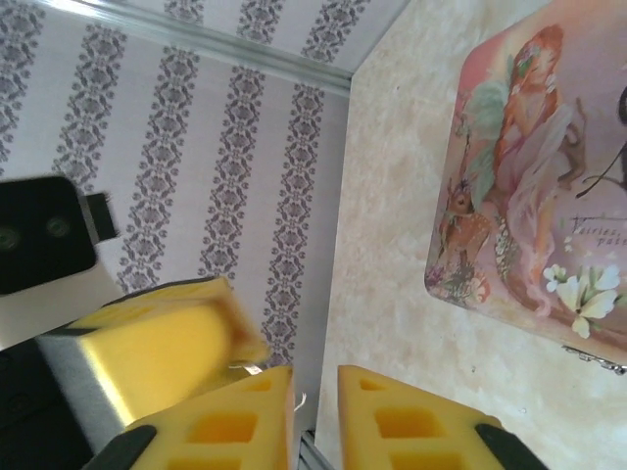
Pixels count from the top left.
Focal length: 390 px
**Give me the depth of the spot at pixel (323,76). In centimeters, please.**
83.3 centimeters, roughly.

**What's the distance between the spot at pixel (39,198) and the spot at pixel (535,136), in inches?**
About 9.4 inches, straight-line.

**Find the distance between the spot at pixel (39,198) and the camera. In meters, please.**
Somewhere near 0.150 meters.

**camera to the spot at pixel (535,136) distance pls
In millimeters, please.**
The depth is 207 millimeters.

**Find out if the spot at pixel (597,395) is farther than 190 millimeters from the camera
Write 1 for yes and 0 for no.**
1

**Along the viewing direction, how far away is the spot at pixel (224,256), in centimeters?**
Its depth is about 73.6 centimeters.

